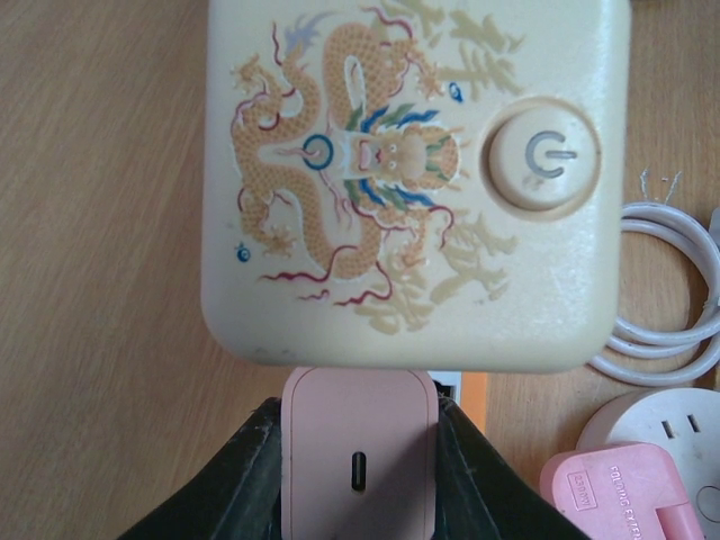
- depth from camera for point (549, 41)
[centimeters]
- 6.3 centimeters.
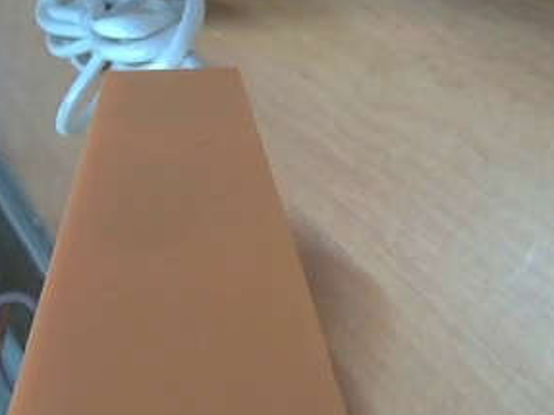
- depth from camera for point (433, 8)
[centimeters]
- 23.2 centimeters.
